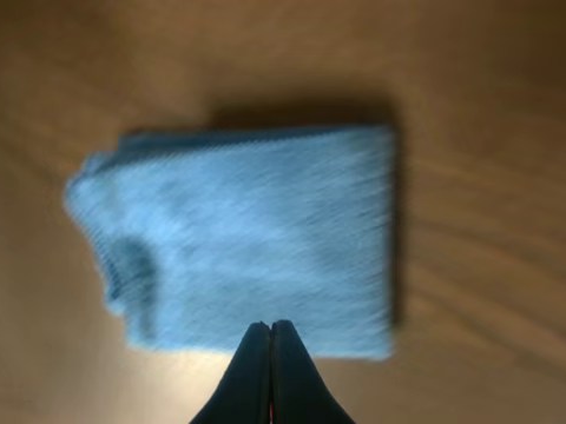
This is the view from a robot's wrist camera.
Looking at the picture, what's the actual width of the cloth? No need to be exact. about 16 cm
